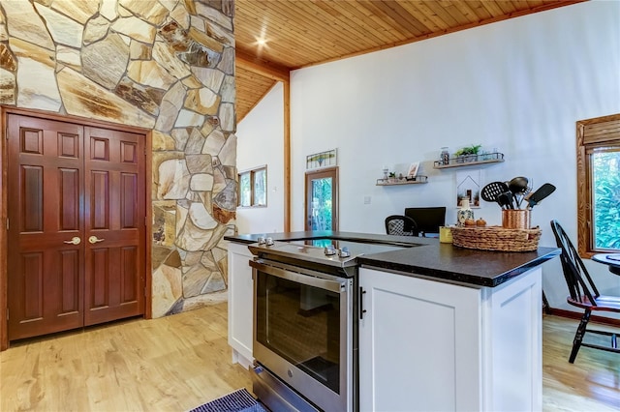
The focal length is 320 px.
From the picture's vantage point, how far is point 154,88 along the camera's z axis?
3.40m

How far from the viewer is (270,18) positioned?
452cm

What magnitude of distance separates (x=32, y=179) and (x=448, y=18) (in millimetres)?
4820

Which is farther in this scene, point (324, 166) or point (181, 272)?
point (324, 166)

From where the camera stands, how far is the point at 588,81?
3.20 meters

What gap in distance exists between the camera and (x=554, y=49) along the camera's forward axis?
340 centimetres

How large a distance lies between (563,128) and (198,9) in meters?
4.26

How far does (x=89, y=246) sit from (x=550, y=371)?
3.90 meters

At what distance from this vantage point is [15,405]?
1850mm

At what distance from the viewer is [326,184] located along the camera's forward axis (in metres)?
5.96

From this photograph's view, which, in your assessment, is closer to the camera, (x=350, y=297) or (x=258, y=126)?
(x=350, y=297)

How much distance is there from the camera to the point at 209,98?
384 centimetres

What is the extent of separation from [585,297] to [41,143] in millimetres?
4622

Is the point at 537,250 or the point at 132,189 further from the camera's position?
the point at 132,189

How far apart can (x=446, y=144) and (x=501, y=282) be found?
3750 millimetres

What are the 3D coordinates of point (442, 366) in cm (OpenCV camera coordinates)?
(44, 54, 107)

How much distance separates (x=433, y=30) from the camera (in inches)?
171

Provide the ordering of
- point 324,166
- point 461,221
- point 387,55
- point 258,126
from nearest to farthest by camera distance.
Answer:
point 461,221 < point 387,55 < point 324,166 < point 258,126

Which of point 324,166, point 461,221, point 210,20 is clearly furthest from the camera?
point 324,166

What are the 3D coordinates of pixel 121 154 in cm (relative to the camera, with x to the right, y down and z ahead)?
(-188, -52, 319)

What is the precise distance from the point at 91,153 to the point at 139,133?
0.49 meters

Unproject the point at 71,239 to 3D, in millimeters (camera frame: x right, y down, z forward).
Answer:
(-2174, 304, 2906)

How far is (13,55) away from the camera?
2.63m
